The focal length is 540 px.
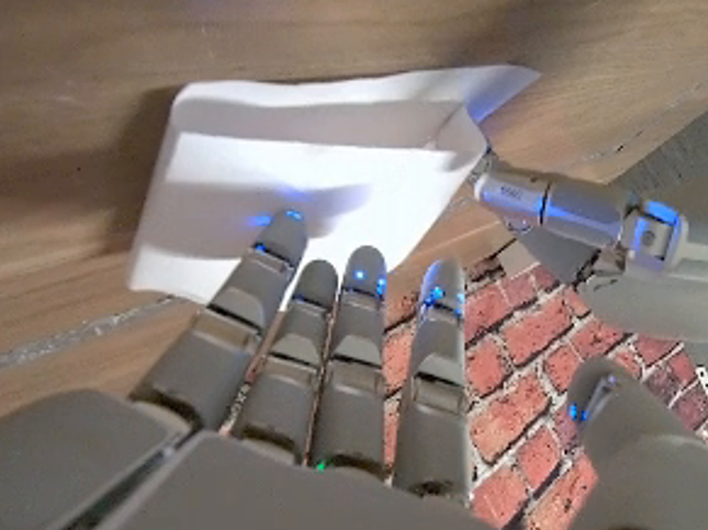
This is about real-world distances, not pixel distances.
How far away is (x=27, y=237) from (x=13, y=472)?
131 millimetres

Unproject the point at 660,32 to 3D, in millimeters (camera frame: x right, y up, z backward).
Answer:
(180, 124, -315)

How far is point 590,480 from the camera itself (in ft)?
2.34

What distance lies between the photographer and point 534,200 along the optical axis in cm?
19.9

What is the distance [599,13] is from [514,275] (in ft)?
2.04

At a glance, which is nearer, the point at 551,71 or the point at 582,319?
the point at 551,71

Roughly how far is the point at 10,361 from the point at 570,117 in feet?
1.13

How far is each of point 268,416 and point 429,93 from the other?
15.5 cm

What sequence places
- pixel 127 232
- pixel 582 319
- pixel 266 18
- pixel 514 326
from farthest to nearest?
pixel 582 319 → pixel 514 326 → pixel 127 232 → pixel 266 18

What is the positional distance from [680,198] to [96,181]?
18.8 centimetres

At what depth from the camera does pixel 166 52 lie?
142mm

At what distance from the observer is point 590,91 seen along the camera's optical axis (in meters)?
0.35

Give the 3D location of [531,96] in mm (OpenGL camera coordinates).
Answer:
(97, 82, -293)

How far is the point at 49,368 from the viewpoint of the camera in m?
0.28

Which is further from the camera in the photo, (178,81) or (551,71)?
(551,71)

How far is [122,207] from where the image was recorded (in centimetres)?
18.9

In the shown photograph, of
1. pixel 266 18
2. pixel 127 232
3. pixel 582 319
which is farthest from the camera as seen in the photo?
pixel 582 319

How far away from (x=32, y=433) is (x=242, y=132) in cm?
11.1

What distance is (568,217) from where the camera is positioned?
0.632 feet

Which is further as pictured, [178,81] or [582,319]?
[582,319]

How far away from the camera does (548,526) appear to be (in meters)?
0.65

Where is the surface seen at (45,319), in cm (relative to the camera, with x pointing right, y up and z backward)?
(-11.9, -2.2, -22.9)

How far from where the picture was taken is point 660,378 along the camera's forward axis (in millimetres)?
888
